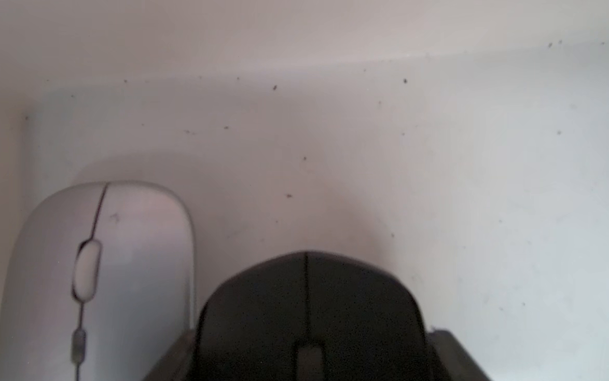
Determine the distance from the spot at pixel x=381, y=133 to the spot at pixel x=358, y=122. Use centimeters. Approximately 0.9 cm.
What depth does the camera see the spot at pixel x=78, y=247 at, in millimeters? Approximately 103 mm.
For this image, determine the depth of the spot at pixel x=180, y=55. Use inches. Approximately 4.4 in.
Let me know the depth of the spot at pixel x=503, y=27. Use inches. Approximately 4.3 in.
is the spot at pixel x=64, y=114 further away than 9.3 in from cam No.
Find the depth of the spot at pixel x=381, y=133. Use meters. Approximately 0.120 m.
